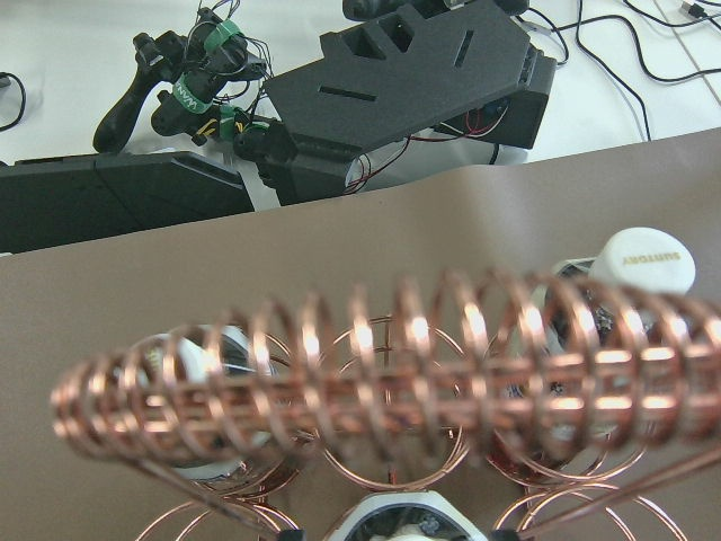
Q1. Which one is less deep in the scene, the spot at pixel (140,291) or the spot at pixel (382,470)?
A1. The spot at pixel (382,470).

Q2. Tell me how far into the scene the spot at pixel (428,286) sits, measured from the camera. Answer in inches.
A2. About 16.3 in.

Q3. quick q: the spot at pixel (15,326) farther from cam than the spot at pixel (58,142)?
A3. Nope.

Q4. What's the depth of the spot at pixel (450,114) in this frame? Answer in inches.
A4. About 17.8 in.

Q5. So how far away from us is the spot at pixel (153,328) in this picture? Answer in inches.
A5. About 16.0 in.

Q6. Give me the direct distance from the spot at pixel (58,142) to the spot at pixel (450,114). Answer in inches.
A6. About 18.3 in.

